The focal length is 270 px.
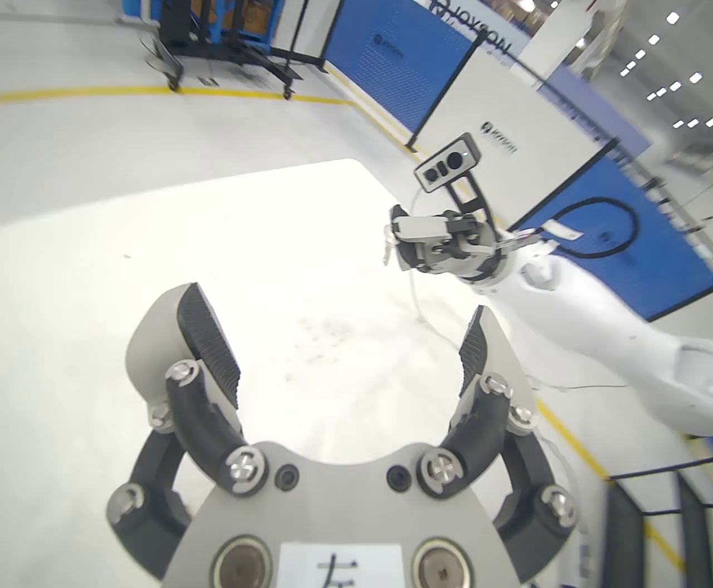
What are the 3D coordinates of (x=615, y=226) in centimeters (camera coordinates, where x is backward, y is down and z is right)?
(-215.1, -58.6, 231.6)

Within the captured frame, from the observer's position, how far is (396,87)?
2.593 m

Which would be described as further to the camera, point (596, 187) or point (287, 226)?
point (596, 187)

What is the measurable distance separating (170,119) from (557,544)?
6.519 feet

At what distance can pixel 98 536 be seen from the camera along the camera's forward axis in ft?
0.597

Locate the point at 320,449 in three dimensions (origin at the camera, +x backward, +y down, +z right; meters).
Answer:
(-0.299, 0.176, -0.030)

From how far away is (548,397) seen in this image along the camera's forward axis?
1759mm

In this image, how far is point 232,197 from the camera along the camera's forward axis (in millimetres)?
423

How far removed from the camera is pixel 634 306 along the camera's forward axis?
2.357 meters

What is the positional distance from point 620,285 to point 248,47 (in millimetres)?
3814

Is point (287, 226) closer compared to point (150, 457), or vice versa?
point (150, 457)

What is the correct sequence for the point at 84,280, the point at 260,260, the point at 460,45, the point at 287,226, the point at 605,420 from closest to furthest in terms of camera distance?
the point at 84,280 → the point at 260,260 → the point at 287,226 → the point at 605,420 → the point at 460,45

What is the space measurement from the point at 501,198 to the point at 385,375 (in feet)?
9.469

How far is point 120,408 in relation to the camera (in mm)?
230

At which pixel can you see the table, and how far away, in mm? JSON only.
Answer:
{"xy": [251, 234], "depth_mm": 404}

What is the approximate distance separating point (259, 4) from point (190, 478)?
318.0 cm

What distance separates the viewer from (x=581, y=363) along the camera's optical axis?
2261 mm

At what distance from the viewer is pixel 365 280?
0.475 metres
